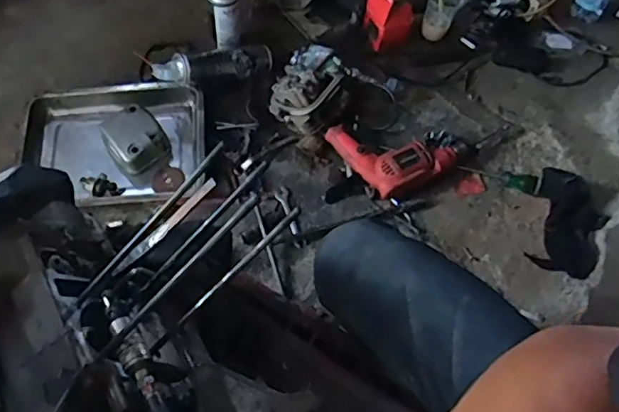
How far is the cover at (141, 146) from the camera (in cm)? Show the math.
Edge pixels: (106, 117), (150, 185)
Physical size ≈ 15.6 cm
Size in the image = √((150 - 106)² + (185 - 117)²) = 81 px
Focal length ≈ 560 px
Distance = focal length × physical size / size in the image = 560 × 15.6 / 81 = 107.9 cm
